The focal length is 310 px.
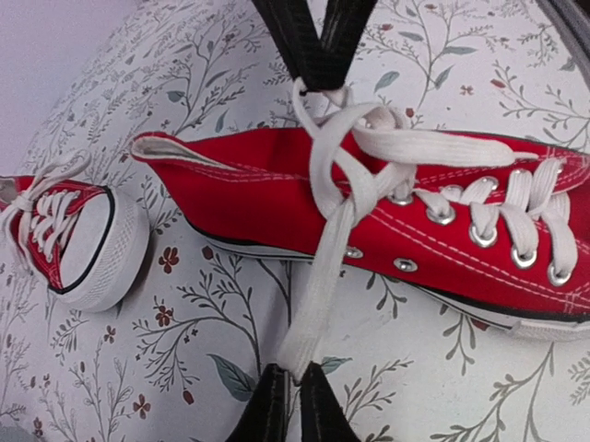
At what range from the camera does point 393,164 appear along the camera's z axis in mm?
96

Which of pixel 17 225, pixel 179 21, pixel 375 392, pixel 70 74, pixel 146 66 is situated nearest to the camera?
pixel 375 392

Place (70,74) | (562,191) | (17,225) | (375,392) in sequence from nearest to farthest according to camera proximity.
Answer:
(562,191) < (375,392) < (17,225) < (70,74)

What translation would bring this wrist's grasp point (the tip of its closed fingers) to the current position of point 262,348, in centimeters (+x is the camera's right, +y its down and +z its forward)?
(-1.5, 1.2, 4.9)

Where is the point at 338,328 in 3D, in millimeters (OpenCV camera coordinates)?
(21, 51, 136)

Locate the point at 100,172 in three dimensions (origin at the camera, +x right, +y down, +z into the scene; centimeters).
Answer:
(-18.0, -4.1, 25.7)

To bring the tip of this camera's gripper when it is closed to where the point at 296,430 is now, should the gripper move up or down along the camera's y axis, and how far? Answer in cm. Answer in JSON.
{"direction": "down", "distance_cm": 4.6}

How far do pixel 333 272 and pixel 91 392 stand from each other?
18.9 cm

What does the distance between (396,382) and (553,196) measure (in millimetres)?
99

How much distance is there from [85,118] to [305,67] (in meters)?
0.362

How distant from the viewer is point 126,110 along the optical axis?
0.295 metres

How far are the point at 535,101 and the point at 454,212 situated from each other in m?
0.140

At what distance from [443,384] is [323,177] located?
0.330ft

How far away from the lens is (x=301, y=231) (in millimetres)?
115

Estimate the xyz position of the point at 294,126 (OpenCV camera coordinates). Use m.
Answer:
(0.001, -0.059, 0.201)

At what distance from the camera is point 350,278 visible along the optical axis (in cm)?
14.5

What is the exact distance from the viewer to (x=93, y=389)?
0.159m

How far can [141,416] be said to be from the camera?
142 millimetres

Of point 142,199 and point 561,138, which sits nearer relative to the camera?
point 561,138

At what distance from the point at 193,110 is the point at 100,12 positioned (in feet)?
1.666

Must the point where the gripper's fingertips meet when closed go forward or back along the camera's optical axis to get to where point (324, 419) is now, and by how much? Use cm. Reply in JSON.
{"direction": "back", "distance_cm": 3.2}

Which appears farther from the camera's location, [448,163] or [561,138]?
[561,138]

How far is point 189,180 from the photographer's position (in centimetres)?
12.4

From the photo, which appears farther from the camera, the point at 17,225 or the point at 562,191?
the point at 17,225

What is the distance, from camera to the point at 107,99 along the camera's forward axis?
33.2cm

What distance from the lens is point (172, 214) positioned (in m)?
0.201

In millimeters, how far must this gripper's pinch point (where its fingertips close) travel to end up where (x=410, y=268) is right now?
53
